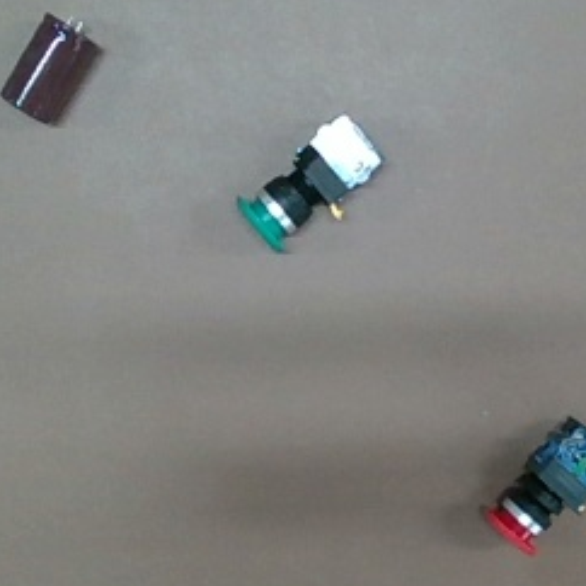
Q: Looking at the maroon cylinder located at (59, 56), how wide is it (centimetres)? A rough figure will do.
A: 3
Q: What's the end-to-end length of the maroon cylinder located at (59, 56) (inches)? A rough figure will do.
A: 2
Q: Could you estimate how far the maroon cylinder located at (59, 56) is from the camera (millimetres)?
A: 490
